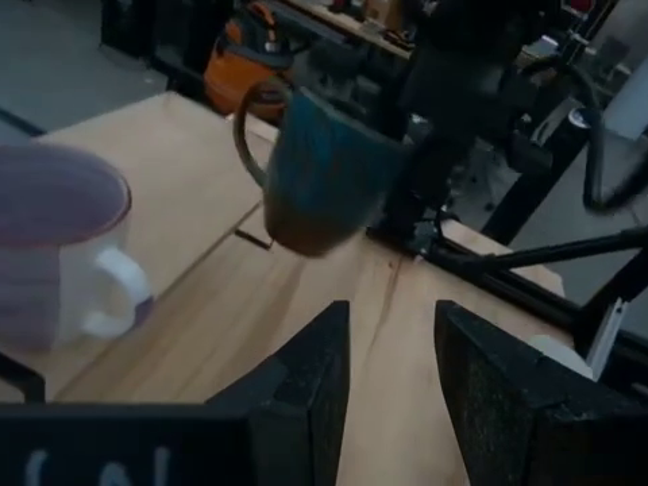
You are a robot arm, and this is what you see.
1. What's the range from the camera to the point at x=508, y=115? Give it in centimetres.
25.3 cm
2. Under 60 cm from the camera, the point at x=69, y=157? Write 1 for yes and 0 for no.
1
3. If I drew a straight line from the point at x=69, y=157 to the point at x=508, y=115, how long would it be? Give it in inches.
10.1 in
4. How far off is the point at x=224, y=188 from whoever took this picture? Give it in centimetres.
46.2 cm
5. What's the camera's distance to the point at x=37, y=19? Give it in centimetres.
277.5 cm
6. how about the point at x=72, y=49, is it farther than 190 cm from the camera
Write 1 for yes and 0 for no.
1
